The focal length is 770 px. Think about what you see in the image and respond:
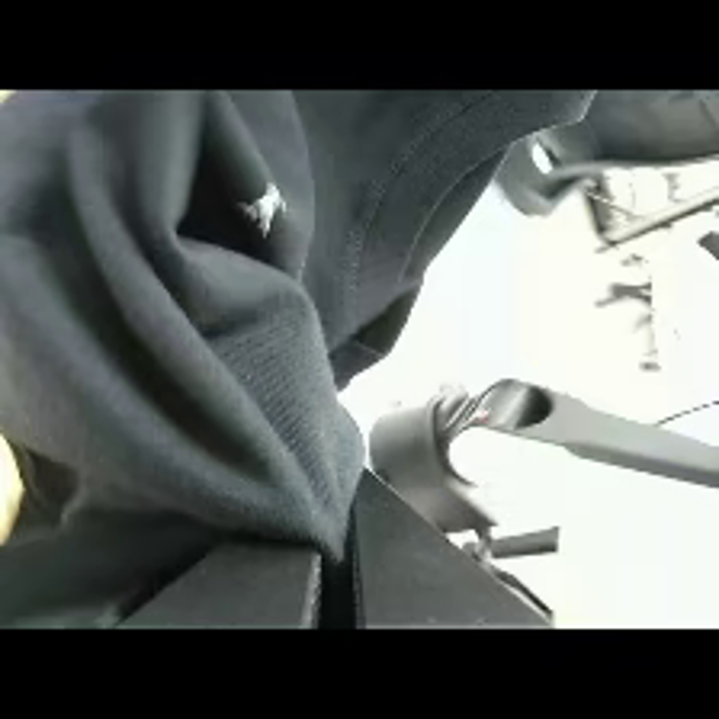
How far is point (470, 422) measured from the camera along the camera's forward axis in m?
0.656

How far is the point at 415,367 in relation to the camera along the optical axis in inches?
33.96

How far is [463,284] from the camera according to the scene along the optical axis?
3.323 ft

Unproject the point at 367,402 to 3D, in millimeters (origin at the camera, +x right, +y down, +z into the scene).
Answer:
(33, 31, 778)

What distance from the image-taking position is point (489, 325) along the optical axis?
103.9cm

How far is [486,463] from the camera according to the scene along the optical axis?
0.669 m

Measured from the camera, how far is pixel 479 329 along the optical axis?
101.0 cm

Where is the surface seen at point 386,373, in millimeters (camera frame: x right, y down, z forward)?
(55, 2, 817)

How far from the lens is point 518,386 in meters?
0.669

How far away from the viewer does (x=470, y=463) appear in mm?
672

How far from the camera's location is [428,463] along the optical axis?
0.676 m
